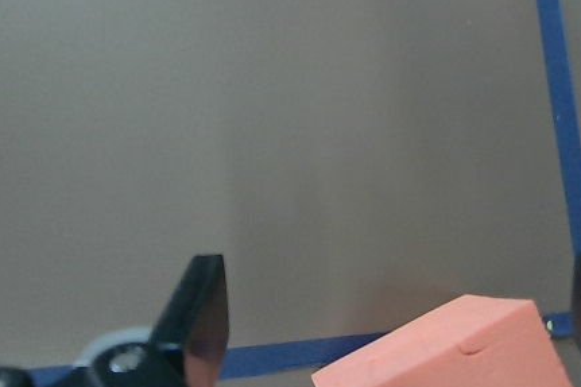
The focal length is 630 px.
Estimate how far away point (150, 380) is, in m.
0.10
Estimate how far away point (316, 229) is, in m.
0.23
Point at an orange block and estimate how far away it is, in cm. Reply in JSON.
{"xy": [469, 376], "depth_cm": 16.6}
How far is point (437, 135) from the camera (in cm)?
25.0
